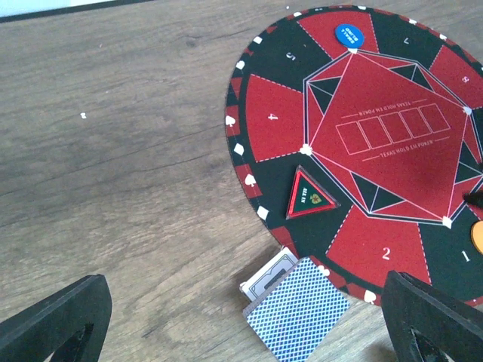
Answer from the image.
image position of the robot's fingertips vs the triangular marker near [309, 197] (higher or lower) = Lower.
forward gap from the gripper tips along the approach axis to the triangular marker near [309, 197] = 0.243 m.
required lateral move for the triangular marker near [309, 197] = Right.
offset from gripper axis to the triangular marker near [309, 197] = Right: 0.077 m, down: 0.093 m.
